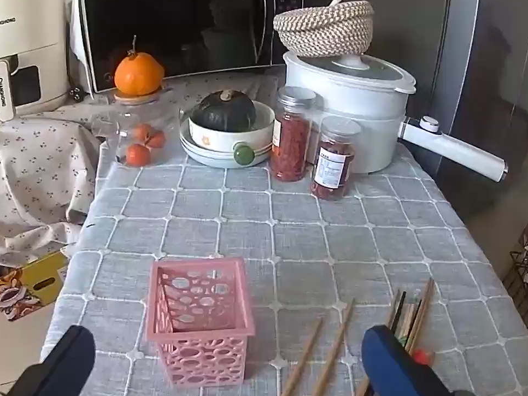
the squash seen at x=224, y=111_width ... 10 cm
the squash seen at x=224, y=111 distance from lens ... 52 cm
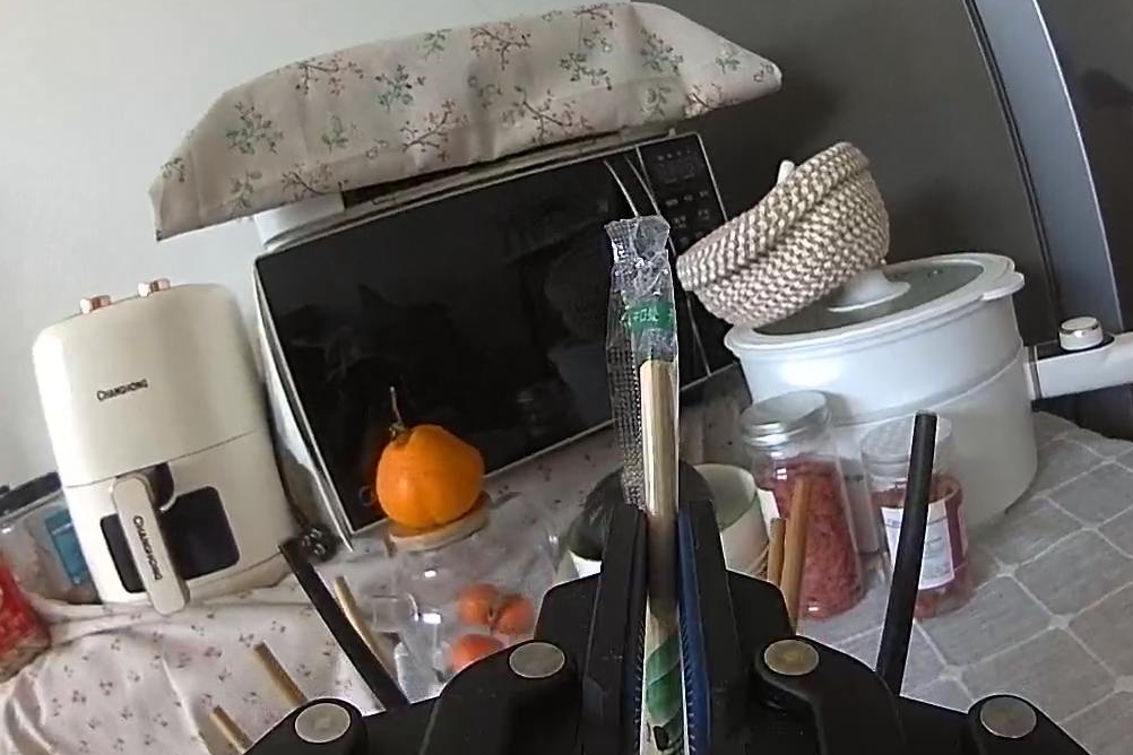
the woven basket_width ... 8 cm
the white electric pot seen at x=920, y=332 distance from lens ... 42 cm
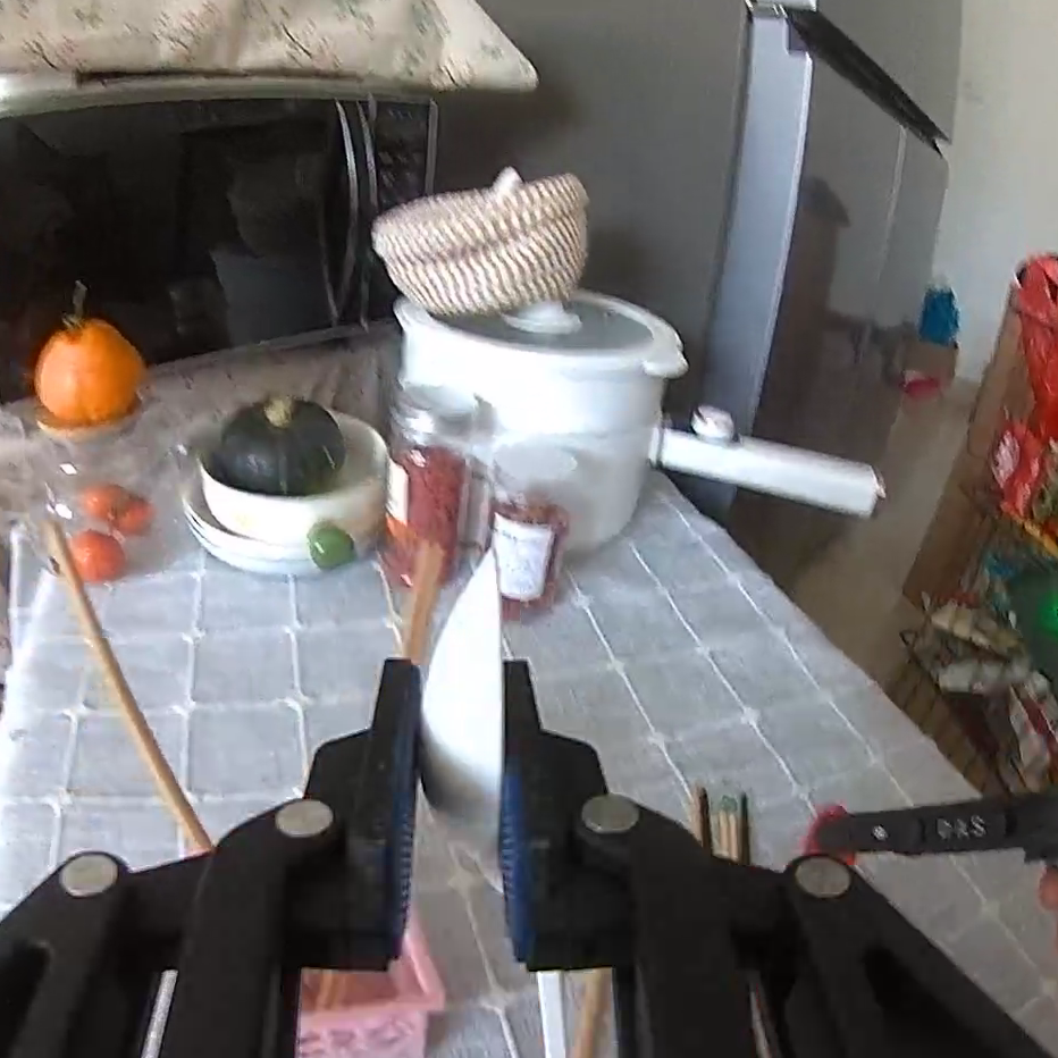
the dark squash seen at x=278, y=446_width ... 10 cm
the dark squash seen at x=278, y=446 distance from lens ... 50 cm
